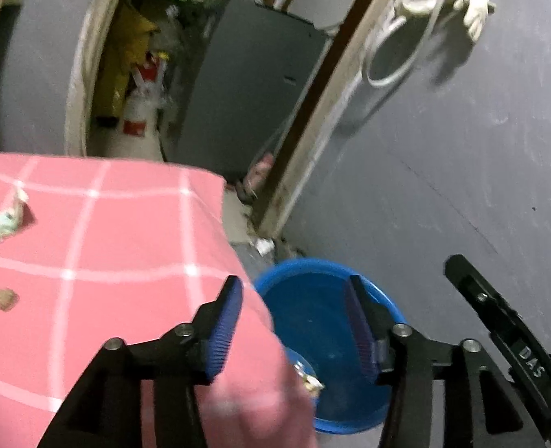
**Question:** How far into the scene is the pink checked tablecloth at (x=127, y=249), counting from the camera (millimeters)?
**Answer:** 183 millimeters

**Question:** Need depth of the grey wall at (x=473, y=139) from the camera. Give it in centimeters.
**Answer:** 45.4 centimeters

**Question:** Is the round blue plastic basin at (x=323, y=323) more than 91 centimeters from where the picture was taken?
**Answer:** no

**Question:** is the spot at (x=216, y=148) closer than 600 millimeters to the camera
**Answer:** no

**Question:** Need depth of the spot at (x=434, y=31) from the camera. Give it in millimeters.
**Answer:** 475 millimeters

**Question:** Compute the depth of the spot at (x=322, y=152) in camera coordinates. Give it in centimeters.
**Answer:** 83.7 centimeters

